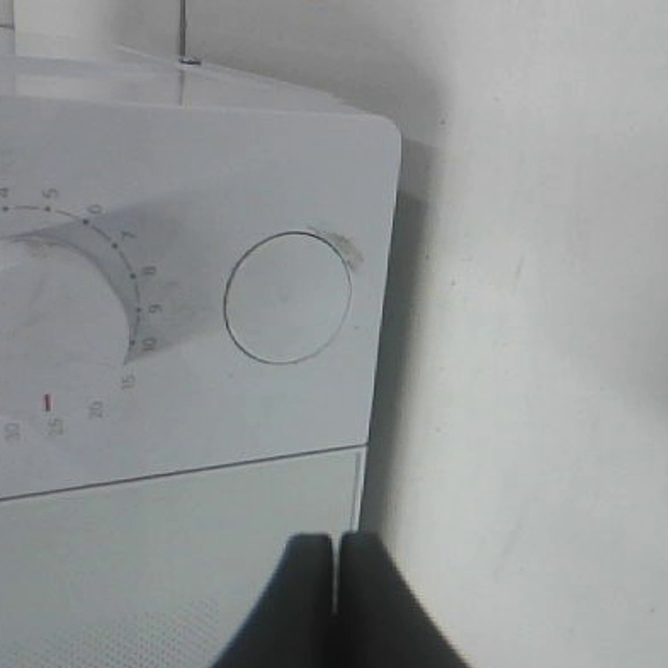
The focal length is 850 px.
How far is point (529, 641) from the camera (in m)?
0.212
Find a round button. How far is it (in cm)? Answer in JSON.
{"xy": [286, 298], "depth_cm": 21.7}
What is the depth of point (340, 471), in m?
0.246
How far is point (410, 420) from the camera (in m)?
0.256
